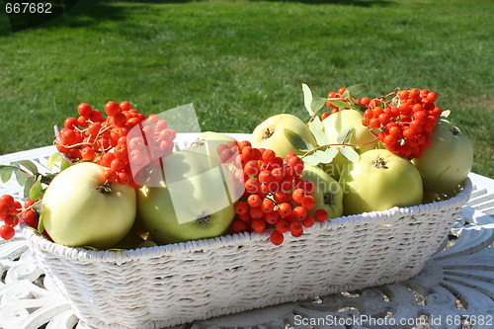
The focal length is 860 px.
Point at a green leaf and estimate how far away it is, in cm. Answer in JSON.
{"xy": [307, 98], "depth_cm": 84.8}
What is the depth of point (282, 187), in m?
0.664
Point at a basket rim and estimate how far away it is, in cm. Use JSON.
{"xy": [227, 240], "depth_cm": 64.7}
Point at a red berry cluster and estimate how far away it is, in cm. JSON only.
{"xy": [115, 139], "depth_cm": 67.1}
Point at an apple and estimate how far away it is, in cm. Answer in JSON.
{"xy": [188, 200], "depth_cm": 66.3}
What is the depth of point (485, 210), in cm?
87.8
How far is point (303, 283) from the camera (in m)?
0.719
